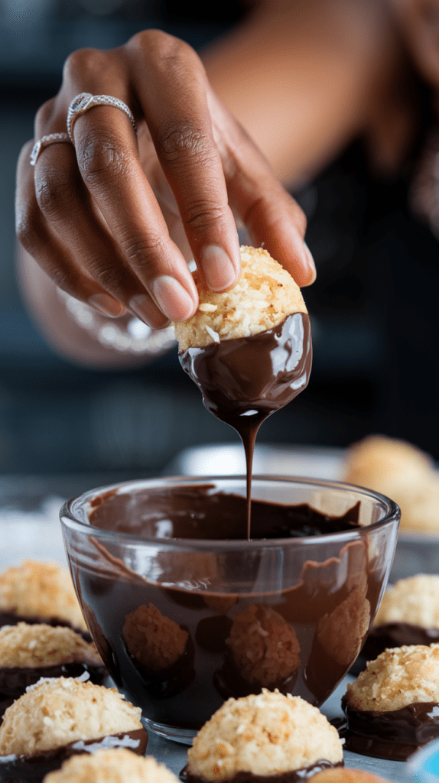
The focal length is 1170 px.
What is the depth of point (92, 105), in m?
0.44
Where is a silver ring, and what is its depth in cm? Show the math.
Location: (90, 102)
Endpoints: (67, 112), (127, 105)
Span in the image = sqrt((127 - 67)^2 + (112 - 105)^2) = 60 px
Real span ≈ 2.3 cm
Distance = focal length * real span / span in the image = 1170 * 2.3 / 60 = 44.9 cm
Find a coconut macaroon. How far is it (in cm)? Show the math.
Location: (242, 302)
Endpoints: (177, 338), (291, 277)
Span in the image = sqrt((291 - 177)^2 + (338 - 277)^2) = 129 px
Real span ≈ 4.4 cm
Distance = focal length * real span / span in the image = 1170 * 4.4 / 129 = 39.9 cm
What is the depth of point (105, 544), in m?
0.37
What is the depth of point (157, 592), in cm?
36.2
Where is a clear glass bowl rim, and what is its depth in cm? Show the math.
Location: (224, 543)
Endpoints: (60, 517), (400, 512)
Span in the image = sqrt((400 - 60)^2 + (517 - 512)^2) = 340 px
Real span ≈ 10.7 cm
Distance = focal length * real span / span in the image = 1170 * 10.7 / 340 = 36.8 cm
